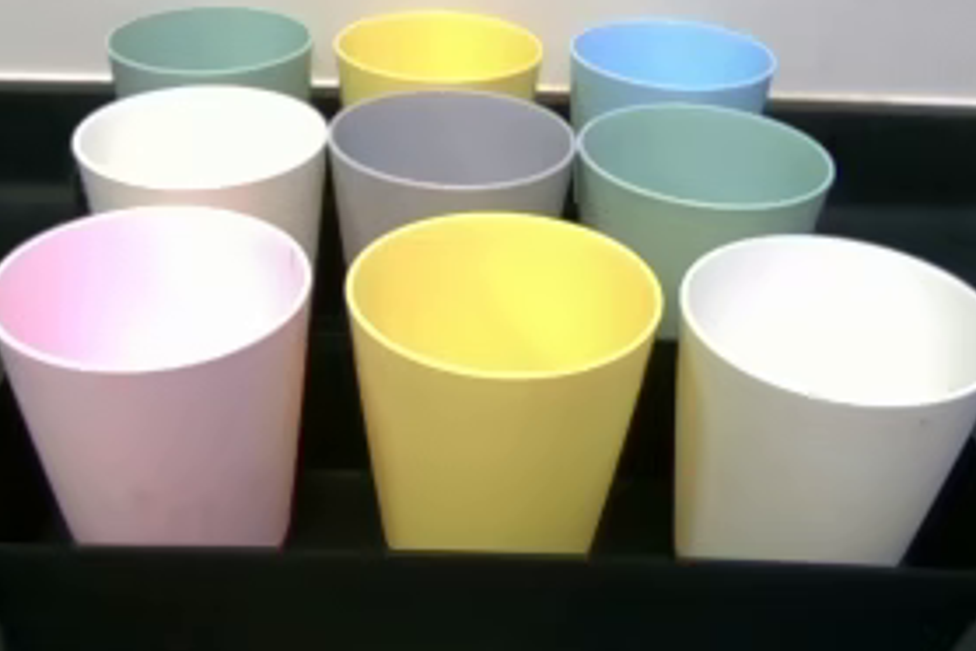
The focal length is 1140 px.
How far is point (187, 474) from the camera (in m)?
0.257
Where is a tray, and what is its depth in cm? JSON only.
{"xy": [320, 600], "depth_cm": 27.0}
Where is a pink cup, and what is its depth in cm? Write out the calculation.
Pixel: (148, 299)
Edges: (146, 208), (146, 544)
Size in pixels = 544 − 208 = 336 px
Real size ≈ 8.5 cm
Distance from the camera = focal length × real size ÷ size in pixels = 1140 × 8.5 ÷ 336 = 28.8 cm
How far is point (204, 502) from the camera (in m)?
0.267
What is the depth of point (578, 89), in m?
0.397
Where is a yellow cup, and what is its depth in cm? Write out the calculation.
Pixel: (508, 302)
Edges: (505, 215), (505, 551)
Size in pixels = 551 − 215 = 336 px
Real size ≈ 8.6 cm
Distance from the camera = focal length × real size ÷ size in pixels = 1140 × 8.6 ÷ 336 = 29.2 cm
